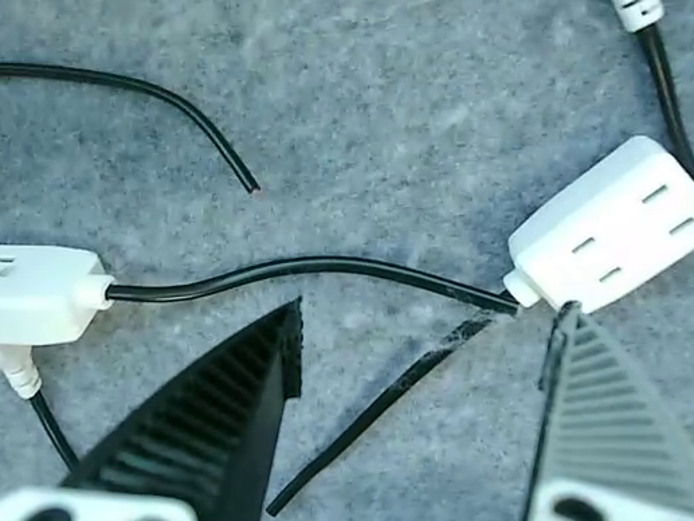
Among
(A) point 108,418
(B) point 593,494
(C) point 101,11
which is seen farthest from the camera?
(A) point 108,418

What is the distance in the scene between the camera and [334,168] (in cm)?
19.2

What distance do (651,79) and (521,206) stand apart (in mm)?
51

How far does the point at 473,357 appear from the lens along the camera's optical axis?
21.1 cm

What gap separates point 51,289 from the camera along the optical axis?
18.4cm

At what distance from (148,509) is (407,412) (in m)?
0.153

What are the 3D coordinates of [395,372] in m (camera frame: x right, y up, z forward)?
(0.017, -0.039, 0.216)

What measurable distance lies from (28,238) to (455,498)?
0.591 feet

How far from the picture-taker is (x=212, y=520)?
81mm

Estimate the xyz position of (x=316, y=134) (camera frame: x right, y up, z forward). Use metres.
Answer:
(-0.010, 0.040, 0.189)

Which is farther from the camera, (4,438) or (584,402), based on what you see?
(4,438)

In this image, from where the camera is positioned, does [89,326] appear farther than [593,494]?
Yes

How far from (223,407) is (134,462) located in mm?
17

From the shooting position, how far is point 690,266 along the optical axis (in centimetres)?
19.4

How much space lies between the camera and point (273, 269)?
201 mm

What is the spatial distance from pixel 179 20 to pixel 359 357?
0.410ft

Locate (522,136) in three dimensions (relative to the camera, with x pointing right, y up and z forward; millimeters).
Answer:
(53, 38, 184)

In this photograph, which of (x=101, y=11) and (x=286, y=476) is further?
(x=286, y=476)

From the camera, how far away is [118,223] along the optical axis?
20.4 centimetres

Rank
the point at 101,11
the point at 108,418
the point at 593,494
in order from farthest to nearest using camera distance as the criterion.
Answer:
the point at 108,418, the point at 101,11, the point at 593,494

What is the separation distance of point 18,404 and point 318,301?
0.125m

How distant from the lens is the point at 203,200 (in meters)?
0.199

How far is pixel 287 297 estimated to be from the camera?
0.688ft
